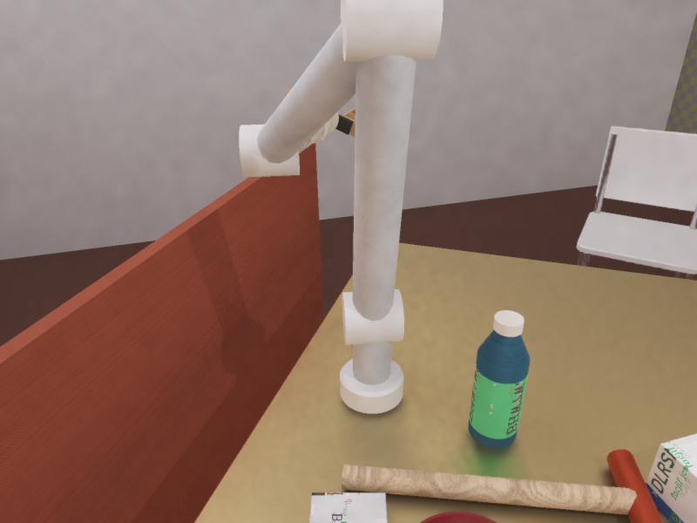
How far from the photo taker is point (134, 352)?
59.9 centimetres

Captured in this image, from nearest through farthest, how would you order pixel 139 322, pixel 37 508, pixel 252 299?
pixel 37 508, pixel 139 322, pixel 252 299

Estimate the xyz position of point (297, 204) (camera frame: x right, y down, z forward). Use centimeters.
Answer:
(-9.7, -10.8, 99.5)

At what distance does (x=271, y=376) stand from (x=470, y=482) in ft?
1.73

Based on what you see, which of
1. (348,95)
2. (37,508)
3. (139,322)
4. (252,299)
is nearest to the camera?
(348,95)

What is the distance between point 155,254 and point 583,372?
57.5 centimetres

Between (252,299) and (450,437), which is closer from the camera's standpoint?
(450,437)

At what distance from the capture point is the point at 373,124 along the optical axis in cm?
42.8

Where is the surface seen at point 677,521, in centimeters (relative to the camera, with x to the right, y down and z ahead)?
(31.7, 25.0, 50.6)

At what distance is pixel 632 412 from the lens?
2.119 feet

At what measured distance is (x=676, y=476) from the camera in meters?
0.50

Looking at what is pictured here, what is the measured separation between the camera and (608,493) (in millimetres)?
517

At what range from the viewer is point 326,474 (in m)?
0.57

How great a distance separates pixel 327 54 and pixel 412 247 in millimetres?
652

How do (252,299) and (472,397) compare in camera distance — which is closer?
(472,397)

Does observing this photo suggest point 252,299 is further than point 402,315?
Yes

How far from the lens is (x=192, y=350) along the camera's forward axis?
0.71 m

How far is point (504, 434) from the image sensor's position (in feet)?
1.94

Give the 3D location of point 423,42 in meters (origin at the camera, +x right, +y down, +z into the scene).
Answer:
(0.054, -0.157, 0.377)

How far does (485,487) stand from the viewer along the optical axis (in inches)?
20.76

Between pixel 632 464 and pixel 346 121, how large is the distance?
0.55 meters

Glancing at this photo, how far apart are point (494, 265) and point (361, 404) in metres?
0.46

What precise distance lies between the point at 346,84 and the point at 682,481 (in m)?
0.48
